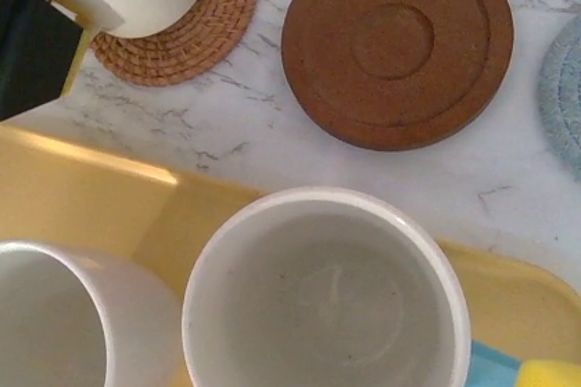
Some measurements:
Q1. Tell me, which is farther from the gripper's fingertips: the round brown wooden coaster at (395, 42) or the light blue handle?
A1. the round brown wooden coaster

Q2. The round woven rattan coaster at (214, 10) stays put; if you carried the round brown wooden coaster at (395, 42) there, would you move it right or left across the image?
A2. left

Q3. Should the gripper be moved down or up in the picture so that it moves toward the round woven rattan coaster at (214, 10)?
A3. up

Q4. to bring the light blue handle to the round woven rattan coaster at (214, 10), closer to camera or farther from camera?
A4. farther

